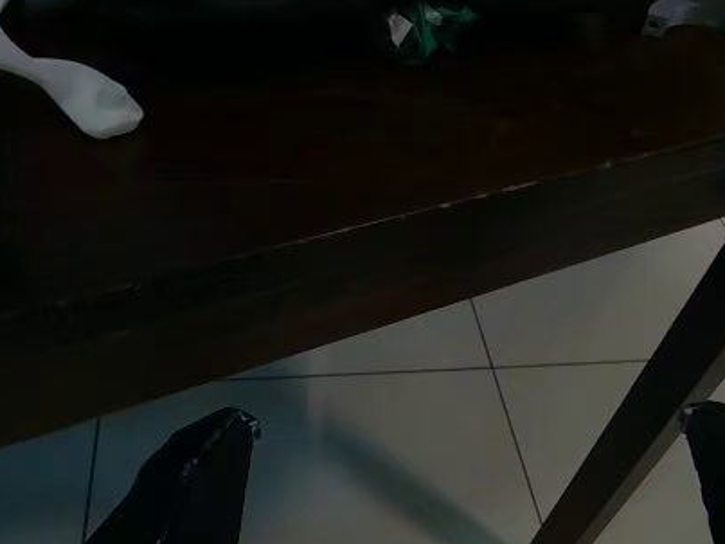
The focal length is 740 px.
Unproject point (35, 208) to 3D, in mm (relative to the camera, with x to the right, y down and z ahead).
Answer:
(-96, -19, 221)

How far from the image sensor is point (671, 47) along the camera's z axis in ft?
1.153

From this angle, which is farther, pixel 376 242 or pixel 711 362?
pixel 711 362

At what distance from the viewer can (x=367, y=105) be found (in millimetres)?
281

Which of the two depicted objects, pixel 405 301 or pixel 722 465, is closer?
pixel 722 465

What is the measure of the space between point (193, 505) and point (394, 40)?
0.238 m

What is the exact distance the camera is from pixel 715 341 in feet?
1.699

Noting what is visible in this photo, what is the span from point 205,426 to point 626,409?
1.870ft

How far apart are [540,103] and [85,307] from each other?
192 millimetres

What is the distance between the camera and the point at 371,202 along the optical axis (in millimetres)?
243

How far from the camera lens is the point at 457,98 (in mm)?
293

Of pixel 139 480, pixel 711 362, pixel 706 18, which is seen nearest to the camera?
pixel 139 480

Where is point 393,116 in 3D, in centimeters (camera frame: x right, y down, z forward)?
(1.2, -5.8, 27.8)

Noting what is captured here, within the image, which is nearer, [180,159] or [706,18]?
[180,159]

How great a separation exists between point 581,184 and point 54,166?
0.184 m

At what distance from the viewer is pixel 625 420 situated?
2.006ft

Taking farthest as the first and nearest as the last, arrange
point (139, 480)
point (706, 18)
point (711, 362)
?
point (711, 362) > point (706, 18) > point (139, 480)

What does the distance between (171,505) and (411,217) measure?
171 mm

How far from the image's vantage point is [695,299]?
528mm

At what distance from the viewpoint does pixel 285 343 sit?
26.7 cm

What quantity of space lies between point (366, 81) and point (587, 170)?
0.092m

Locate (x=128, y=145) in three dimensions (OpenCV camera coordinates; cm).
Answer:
(-7.6, -4.1, 24.8)

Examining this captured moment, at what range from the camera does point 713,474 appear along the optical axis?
3.81 inches
